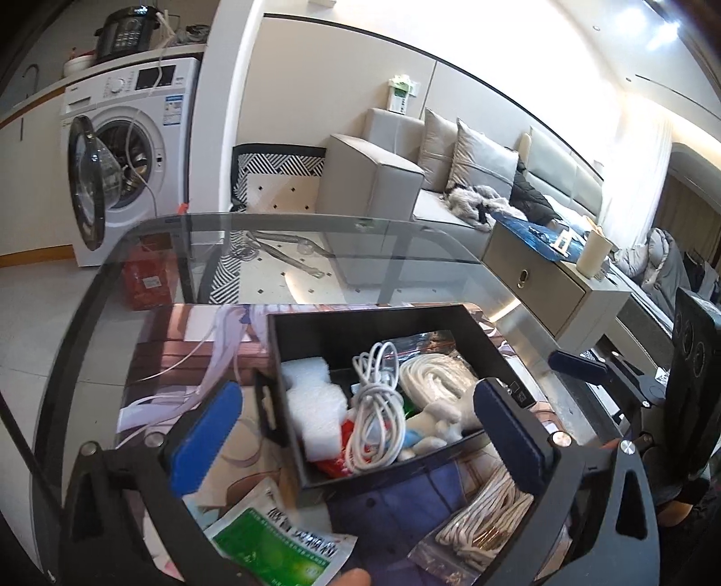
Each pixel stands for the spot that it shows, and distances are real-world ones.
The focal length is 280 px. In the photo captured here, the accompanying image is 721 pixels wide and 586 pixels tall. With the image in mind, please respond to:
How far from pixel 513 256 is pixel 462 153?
0.744 metres

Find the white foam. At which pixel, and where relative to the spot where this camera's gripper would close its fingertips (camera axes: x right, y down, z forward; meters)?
(311,415), offset (-0.029, 0.036, 0.028)

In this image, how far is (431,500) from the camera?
0.166 metres

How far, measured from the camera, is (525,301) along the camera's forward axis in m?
0.763

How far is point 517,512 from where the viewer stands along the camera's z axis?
13.9 centimetres

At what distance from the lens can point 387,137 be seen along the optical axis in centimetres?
132.6

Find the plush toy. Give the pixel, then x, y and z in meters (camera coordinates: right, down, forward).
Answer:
(440, 422), at (0.052, 0.078, 0.158)

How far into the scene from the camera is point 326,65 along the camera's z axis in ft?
3.514

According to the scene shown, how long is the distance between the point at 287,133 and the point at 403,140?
64.0 centimetres

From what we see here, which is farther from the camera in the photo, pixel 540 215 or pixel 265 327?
pixel 540 215

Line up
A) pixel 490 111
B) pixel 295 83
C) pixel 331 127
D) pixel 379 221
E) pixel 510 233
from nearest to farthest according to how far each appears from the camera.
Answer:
pixel 379 221
pixel 510 233
pixel 295 83
pixel 331 127
pixel 490 111

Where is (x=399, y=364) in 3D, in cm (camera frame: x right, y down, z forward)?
(3.4, 5.5, 22.9)

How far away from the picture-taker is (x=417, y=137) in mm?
1356

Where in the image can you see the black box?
(361,322)

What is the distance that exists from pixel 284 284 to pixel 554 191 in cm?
250.8

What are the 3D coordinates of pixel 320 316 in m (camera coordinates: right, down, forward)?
(-0.028, 0.012, 0.198)

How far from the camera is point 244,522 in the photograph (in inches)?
4.76

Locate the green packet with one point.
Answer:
[280, 548]

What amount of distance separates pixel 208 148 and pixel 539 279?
3.912ft

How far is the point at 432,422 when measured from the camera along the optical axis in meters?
0.166

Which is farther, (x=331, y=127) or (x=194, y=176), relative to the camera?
(x=331, y=127)
